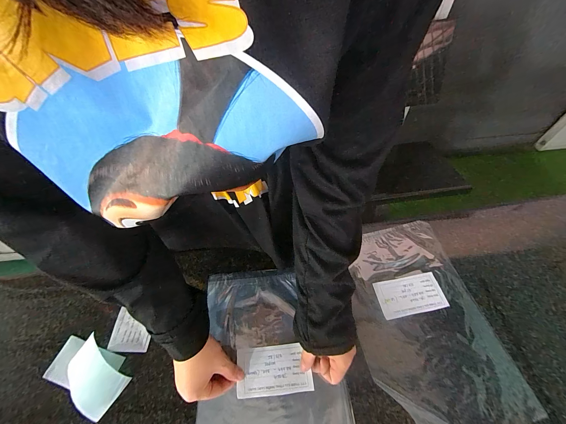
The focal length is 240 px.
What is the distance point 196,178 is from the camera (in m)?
0.140

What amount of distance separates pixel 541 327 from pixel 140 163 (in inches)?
21.88

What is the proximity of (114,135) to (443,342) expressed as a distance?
0.464 metres

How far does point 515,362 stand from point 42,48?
22.31 inches

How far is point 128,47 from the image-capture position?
0.388 ft

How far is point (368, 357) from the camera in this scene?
1.143 feet

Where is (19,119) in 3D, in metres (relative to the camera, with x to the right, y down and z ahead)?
(-0.143, -0.050, 0.130)

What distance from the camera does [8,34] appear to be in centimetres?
10.4

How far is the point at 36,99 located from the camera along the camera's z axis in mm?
123

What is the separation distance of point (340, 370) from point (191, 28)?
35.6 centimetres

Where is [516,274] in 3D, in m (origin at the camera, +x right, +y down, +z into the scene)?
(0.396, 0.105, 0.408)

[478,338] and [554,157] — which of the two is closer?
[478,338]

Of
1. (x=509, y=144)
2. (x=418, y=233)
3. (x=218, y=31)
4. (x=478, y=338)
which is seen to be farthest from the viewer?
(x=509, y=144)

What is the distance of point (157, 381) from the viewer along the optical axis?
345 millimetres

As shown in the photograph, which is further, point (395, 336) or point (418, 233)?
point (418, 233)

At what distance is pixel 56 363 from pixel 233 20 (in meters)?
0.519

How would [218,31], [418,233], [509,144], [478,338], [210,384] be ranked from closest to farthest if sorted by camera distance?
[218,31] → [210,384] → [478,338] → [418,233] → [509,144]

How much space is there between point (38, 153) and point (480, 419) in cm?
52.6

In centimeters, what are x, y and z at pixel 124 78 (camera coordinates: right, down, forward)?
(-8.3, -7.0, 12.6)

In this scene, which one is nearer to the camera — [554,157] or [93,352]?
[93,352]

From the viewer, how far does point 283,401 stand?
0.328 meters

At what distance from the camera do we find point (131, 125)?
0.457ft

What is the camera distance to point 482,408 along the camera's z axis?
31.3 centimetres
